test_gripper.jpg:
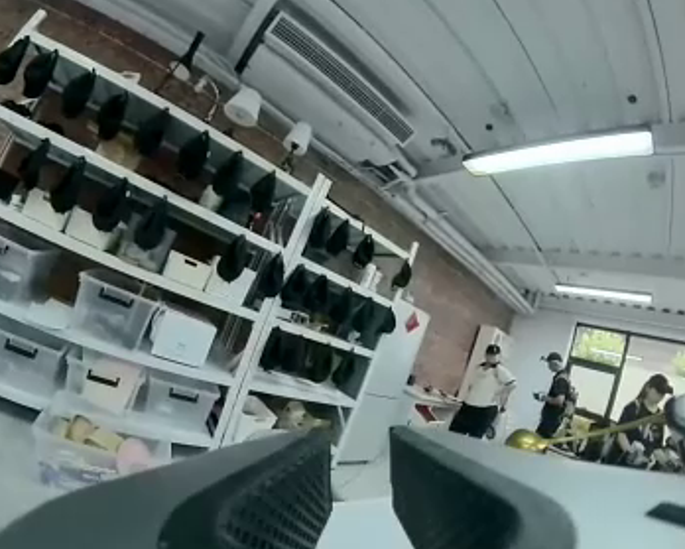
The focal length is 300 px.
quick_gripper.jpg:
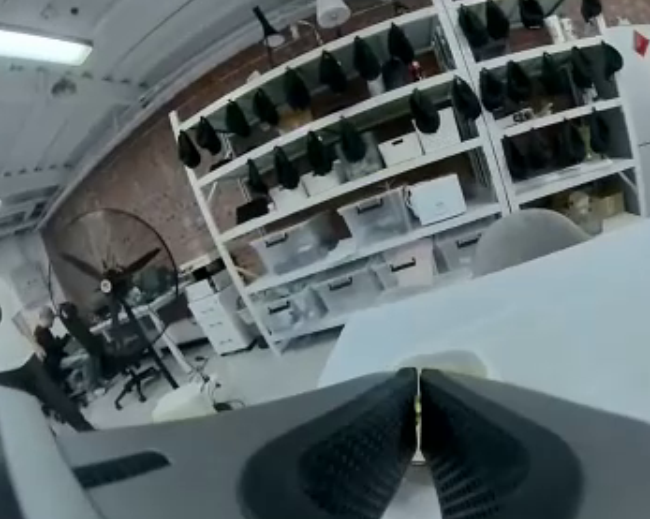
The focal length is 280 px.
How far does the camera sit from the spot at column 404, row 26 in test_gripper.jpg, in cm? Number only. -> 168
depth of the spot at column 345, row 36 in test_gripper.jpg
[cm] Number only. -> 193
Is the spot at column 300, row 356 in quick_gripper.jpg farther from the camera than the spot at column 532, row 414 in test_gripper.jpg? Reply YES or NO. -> NO
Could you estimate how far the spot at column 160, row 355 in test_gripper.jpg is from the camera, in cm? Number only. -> 160
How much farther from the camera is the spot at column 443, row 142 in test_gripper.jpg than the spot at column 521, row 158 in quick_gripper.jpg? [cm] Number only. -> 63
